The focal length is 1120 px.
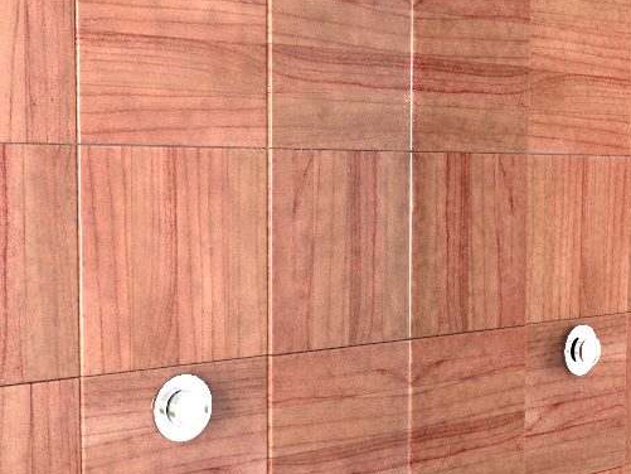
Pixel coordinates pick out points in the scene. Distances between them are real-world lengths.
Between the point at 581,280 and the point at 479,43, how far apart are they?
0.41 m

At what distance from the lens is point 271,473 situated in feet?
5.67

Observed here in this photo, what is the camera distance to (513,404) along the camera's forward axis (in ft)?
5.66

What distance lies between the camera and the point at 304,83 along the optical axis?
1735 millimetres

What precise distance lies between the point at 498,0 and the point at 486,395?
24.2 inches

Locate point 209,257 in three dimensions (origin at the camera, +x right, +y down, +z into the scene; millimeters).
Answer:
(-156, 31, 1647)

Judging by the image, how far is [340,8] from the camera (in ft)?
5.82

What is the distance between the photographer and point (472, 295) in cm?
178

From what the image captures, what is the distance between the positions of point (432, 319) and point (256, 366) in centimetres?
33

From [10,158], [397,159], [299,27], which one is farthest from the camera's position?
[397,159]

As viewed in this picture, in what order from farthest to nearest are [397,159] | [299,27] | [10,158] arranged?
[397,159] → [299,27] → [10,158]

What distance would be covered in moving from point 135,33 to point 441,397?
77 centimetres

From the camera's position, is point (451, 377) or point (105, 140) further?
point (451, 377)

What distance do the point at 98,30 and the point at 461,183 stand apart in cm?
63

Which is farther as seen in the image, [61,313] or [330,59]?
[330,59]

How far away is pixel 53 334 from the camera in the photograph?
150cm

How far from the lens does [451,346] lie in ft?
5.99

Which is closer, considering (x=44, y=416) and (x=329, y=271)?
(x=44, y=416)

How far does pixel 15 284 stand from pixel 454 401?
0.75 meters

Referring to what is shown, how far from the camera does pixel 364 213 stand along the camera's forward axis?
5.98 feet

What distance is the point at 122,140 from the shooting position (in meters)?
1.55

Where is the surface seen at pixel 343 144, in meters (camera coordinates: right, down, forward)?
(0.04, -0.15, 1.79)

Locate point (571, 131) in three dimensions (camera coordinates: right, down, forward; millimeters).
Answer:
(370, -152, 1623)
